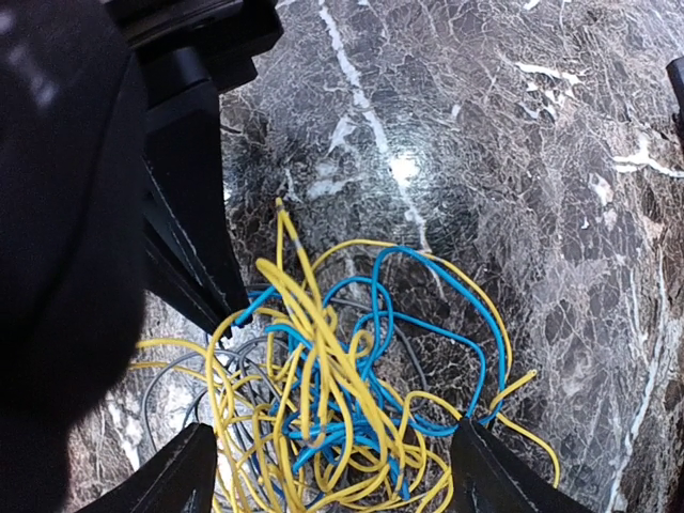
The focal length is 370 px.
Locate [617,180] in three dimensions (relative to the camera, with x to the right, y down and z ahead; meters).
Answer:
(0.143, -0.039, 0.142)

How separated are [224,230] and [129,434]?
129 millimetres

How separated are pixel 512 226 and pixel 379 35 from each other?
122mm

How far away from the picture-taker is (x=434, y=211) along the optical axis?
0.497ft

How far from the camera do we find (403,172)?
0.157 m

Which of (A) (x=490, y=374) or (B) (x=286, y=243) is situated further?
(B) (x=286, y=243)

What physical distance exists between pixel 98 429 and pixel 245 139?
16.9cm

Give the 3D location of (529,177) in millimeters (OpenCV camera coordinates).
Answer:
(90, -36, 149)

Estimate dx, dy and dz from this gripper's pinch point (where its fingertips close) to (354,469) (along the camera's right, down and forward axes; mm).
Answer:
(9, 35, 39)

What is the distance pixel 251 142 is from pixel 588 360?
0.612ft

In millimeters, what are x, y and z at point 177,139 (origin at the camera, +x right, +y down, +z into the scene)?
(-36, -27, 77)

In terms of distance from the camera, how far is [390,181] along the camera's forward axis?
157 mm

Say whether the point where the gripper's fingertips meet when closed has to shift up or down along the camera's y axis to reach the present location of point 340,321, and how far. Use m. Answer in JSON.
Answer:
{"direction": "up", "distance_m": 0.026}

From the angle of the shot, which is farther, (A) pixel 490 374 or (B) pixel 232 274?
(A) pixel 490 374

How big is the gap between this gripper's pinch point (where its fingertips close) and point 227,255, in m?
0.061

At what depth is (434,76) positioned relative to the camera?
0.165 meters

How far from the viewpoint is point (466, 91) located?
161 mm

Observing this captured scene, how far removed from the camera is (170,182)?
82 millimetres

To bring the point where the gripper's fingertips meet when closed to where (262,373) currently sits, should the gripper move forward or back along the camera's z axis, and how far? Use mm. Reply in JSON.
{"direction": "forward", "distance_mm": 51}

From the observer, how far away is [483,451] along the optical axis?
73mm

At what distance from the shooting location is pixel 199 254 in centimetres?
9.8

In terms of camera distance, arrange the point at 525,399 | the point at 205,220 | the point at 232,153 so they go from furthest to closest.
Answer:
the point at 232,153
the point at 525,399
the point at 205,220

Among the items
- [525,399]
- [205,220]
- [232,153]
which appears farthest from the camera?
[232,153]

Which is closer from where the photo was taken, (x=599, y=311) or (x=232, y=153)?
(x=599, y=311)

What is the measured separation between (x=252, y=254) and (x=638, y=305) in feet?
0.600

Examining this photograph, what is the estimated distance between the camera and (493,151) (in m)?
0.153

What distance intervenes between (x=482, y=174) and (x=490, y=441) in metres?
0.116
